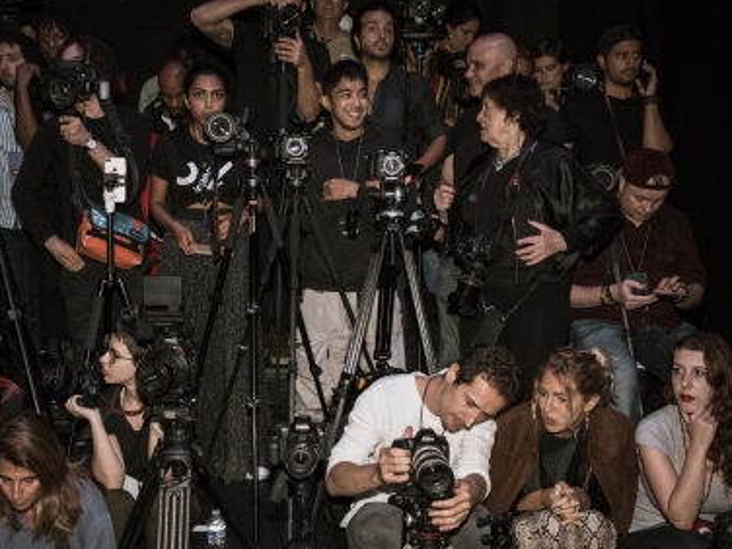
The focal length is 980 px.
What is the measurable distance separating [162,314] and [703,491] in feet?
6.96

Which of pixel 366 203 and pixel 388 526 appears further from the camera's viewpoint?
pixel 366 203

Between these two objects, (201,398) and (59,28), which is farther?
(59,28)

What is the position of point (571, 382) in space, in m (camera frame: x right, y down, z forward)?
(0.75, 0.40, 3.66)

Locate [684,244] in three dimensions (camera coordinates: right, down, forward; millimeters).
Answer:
(1525, -143, 4835)

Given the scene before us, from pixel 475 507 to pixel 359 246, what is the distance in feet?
5.00

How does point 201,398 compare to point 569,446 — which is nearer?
point 569,446

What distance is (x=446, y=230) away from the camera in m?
4.48

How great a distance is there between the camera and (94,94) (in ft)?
14.8

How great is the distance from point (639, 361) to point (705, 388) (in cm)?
97

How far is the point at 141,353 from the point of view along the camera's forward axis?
3.83m

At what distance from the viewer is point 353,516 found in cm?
362

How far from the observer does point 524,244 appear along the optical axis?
4.11 meters

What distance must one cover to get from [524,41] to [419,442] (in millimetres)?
4308

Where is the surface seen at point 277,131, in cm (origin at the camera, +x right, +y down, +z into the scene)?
(-41, -66, 454)

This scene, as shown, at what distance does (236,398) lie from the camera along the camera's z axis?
4.55 m

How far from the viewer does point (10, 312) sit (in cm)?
432

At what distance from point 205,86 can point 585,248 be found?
1950mm

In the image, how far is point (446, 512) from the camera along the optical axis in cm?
287

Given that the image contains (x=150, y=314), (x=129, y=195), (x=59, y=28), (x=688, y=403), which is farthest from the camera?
(x=59, y=28)

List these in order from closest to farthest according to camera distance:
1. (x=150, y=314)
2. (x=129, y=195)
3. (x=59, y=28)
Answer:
(x=150, y=314)
(x=129, y=195)
(x=59, y=28)

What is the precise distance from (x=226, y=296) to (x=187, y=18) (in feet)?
9.97

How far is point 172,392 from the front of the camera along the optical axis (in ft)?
10.2
